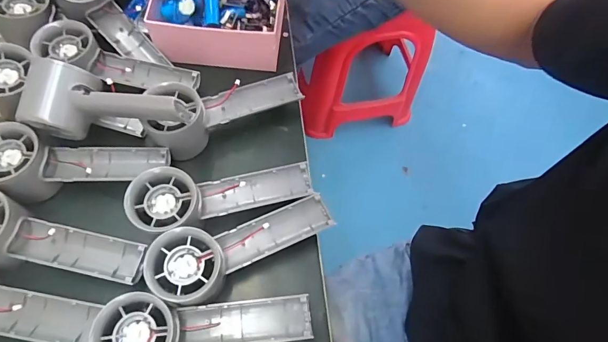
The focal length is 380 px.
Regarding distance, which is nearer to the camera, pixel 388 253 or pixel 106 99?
pixel 106 99

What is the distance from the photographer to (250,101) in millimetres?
395

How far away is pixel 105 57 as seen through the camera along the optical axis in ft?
1.295

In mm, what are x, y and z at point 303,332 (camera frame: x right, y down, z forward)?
(0, 129, 297)

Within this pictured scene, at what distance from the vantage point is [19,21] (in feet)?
1.250

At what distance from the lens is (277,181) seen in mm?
357

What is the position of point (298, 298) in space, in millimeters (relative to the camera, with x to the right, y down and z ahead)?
(-5, 105, 308)

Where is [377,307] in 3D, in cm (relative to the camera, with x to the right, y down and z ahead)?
(8.9, 16.8, 46.0)

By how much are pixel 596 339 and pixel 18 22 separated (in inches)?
23.59

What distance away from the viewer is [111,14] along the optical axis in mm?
407

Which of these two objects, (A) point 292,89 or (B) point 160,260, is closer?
(B) point 160,260

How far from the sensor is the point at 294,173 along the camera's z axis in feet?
1.181

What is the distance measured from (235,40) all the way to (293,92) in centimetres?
8.1

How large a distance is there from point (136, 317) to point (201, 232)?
0.254 feet

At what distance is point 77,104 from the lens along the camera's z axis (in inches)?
12.88

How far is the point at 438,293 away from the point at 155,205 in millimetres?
315

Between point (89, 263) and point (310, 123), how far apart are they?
0.949 meters

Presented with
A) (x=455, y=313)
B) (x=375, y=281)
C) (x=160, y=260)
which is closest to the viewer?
(x=160, y=260)

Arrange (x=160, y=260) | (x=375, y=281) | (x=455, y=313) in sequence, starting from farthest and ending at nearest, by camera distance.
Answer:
(x=375, y=281), (x=455, y=313), (x=160, y=260)

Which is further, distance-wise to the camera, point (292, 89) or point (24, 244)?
point (292, 89)

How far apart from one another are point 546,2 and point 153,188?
40.2 centimetres

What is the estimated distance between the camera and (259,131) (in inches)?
16.15

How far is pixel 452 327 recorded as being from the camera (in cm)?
39.9
